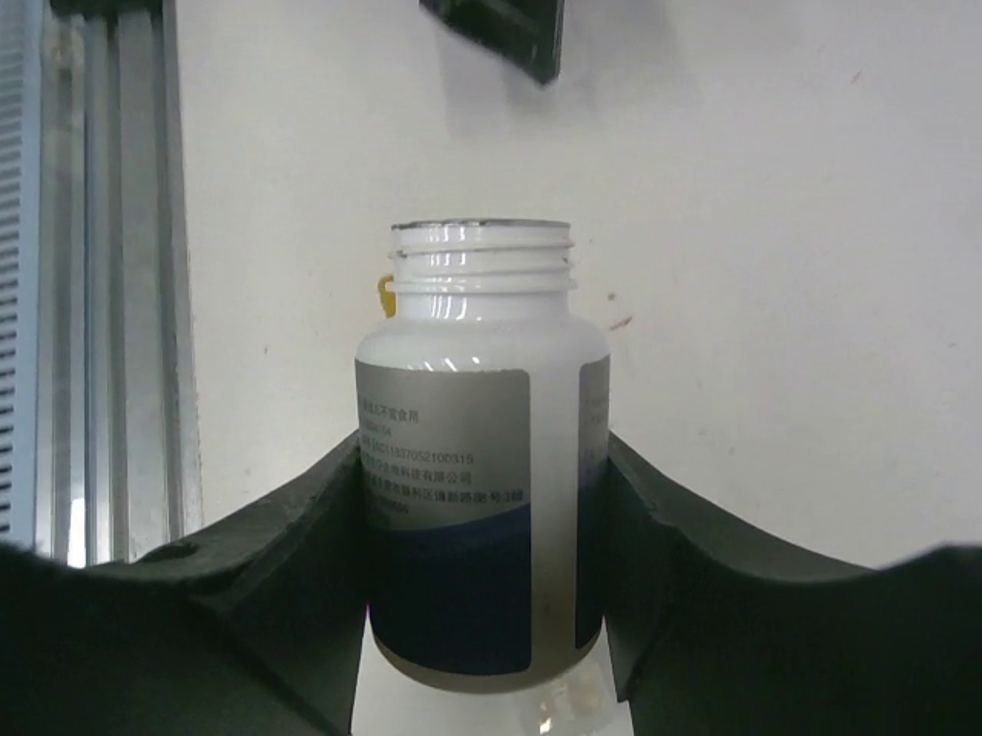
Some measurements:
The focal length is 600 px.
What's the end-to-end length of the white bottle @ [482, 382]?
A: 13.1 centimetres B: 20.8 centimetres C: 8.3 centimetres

C: 8.3 centimetres

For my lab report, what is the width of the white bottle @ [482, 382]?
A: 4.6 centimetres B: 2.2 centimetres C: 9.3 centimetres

A: 4.6 centimetres

